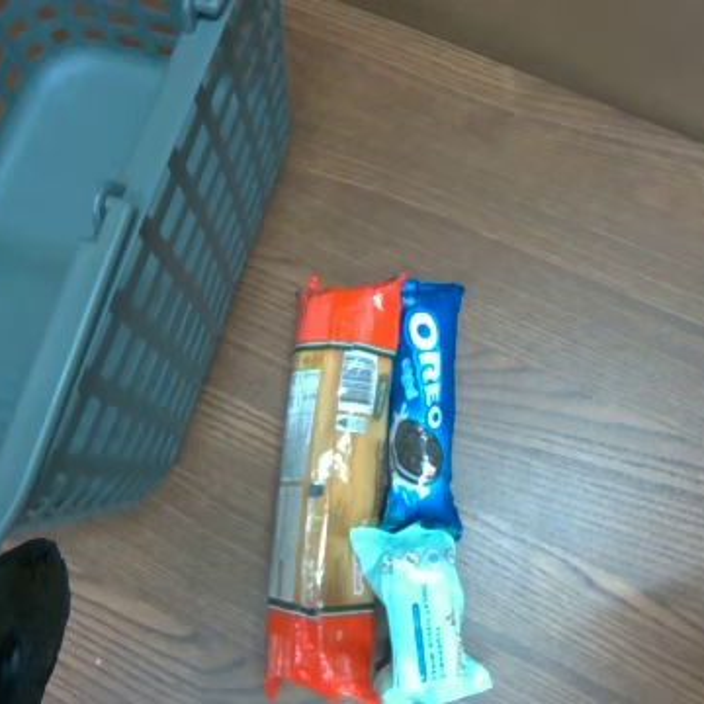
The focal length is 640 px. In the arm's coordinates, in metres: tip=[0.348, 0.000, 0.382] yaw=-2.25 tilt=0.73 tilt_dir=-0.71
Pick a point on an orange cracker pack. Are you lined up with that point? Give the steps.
Orange cracker pack: pixel (331, 495)
Where the gripper would land if it went straight down: (370, 539)
Error right in the image ≈ -0.027 m
Error up in the image ≈ 0.028 m
Image right, in the arm's axes = (cos(yaw), sin(yaw)) = (cos(-2.25), sin(-2.25)) = (-0.628, -0.778)
Image up, in the arm's axes = (-sin(yaw), cos(yaw)) = (0.778, -0.628)
Move = error right * image right + error up * image up = -0.027 * (-0.628, -0.778) + 0.028 * (0.778, -0.628) = (0.039, 0.003) m
Target = tip + move = (0.348, 0.000) + (0.039, 0.003) = (0.387, 0.003) m
Distance to move = sqrt(0.039^2 + 0.003^2) = 0.039 m
Lined up (within 0.02 m)? 0.039 >= 0.02, so no
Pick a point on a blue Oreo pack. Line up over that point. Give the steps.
Blue Oreo pack: pixel (421, 399)
Where the gripper would land if it went straight down: (370, 539)
Error right in the image ≈ 0.035 m
Error up in the image ≈ 0.098 m
Image right, in the arm's axes = (cos(yaw), sin(yaw)) = (cos(-2.25), sin(-2.25)) = (-0.628, -0.778)
Image up, in the arm's axes = (-sin(yaw), cos(yaw)) = (0.778, -0.628)
Move = error right * image right + error up * image up = 0.035 * (-0.628, -0.778) + 0.098 * (0.778, -0.628) = (0.054, -0.089) m
Target = tip + move = (0.348, 0.000) + (0.054, -0.089) = (0.402, -0.089) m
Distance to move = sqrt(0.054^2 + (-0.089)^2) = 0.104 m
Already lined up (within 0.02 m)? 0.104 >= 0.02, so no
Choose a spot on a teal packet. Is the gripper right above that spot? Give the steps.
Teal packet: pixel (431, 675)
Where the gripper would land if it went straight down: (370, 539)
Error right in the image ≈ 0.041 m
Error up in the image ≈ -0.085 m
Image right, in the arm's axes = (cos(yaw), sin(yaw)) = (cos(-2.25), sin(-2.25)) = (-0.628, -0.778)
Image up, in the arm's axes = (-sin(yaw), cos(yaw)) = (0.778, -0.628)
Move = error right * image right + error up * image up = 0.041 * (-0.628, -0.778) + (-0.085) * (0.778, -0.628) = (-0.092, 0.021) m
Target = tip + move = (0.348, 0.000) + (-0.092, 0.021) = (0.256, 0.021) m
Distance to move = sqrt((-0.092)^2 + 0.021^2) = 0.094 m
Lined up (within 0.02 m)? 0.094 >= 0.02, so no
